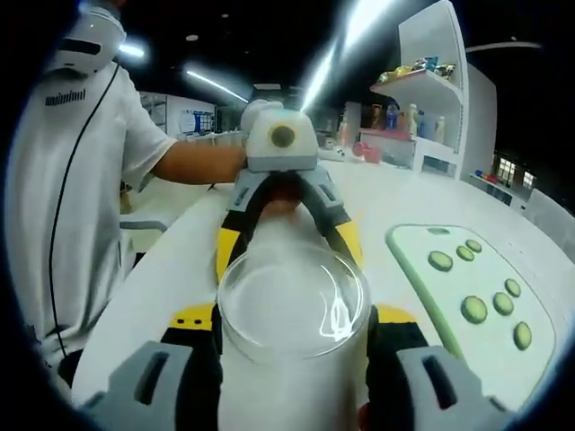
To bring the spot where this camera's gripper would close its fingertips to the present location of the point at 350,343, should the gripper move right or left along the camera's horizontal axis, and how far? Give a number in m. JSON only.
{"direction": "right", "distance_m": 0.021}

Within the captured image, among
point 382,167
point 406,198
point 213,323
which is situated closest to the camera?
point 213,323

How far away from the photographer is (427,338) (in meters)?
0.091

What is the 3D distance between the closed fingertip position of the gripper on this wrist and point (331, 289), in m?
0.015

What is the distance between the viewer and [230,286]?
0.126 metres

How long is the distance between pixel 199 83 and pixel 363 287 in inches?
250.59

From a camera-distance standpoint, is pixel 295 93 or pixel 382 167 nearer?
pixel 382 167

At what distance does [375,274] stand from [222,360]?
0.143 metres

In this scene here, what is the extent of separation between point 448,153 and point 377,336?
1065 mm

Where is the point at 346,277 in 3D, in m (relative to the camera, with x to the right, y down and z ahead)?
(0.038, 0.047, 0.138)

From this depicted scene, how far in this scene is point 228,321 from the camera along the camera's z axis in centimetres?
10.1

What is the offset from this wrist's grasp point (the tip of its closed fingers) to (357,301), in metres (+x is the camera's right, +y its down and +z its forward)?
(0.030, 0.004, -0.010)

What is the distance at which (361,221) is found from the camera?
0.837 feet

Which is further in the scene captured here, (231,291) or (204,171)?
(204,171)

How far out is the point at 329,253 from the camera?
6.06 inches

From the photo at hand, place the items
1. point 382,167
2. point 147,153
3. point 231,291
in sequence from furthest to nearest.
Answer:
point 382,167 > point 147,153 > point 231,291

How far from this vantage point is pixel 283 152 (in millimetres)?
185

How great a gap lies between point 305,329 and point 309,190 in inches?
5.36

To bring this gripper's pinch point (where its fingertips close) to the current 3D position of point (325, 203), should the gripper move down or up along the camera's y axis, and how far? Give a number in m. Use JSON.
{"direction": "up", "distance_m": 0.068}

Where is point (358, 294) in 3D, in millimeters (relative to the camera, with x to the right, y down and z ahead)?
(43, 56, 121)

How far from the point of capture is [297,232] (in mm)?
221

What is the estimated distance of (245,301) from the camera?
0.120 meters

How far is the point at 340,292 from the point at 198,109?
6896mm

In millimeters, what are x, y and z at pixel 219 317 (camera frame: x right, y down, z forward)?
(-46, 60, 93)

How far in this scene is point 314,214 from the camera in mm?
198

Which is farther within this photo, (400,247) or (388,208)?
(388,208)

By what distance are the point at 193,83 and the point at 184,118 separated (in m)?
1.175
